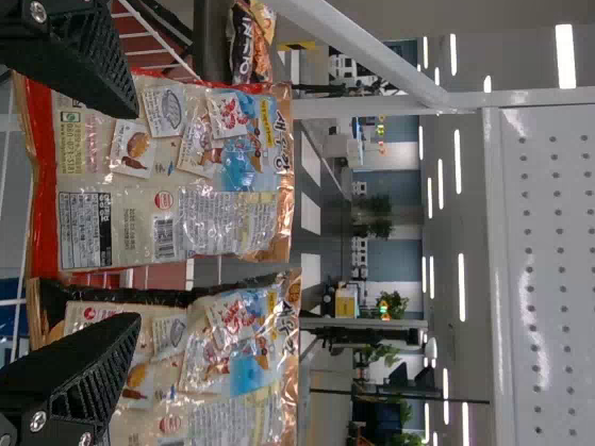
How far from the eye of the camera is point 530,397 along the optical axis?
329 mm

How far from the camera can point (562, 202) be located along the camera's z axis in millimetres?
344

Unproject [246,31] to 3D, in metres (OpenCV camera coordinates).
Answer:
(-0.140, -0.528, 1.138)

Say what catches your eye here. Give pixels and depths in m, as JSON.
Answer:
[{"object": "perforated panel", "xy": [575, 280], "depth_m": 0.333}, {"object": "dark-edged bag", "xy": [202, 376], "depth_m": 0.326}, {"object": "red-edged bag", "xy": [181, 174], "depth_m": 0.332}]

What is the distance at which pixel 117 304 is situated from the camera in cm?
31.9

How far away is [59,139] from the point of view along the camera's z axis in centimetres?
28.7

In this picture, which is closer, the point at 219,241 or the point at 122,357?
the point at 122,357

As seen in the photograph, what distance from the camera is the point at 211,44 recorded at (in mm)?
1075

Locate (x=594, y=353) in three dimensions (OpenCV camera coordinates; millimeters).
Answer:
(230, 102, 322)

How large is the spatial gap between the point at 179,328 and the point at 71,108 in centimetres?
17.9

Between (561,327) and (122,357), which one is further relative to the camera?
(561,327)

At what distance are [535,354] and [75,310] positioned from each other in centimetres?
35.5

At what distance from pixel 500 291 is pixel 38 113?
37.4 cm

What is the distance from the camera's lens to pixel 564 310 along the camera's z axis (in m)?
0.33

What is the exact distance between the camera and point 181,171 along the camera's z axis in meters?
0.33

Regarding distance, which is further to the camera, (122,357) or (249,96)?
(249,96)

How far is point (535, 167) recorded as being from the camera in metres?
0.35

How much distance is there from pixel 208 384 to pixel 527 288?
0.27 m
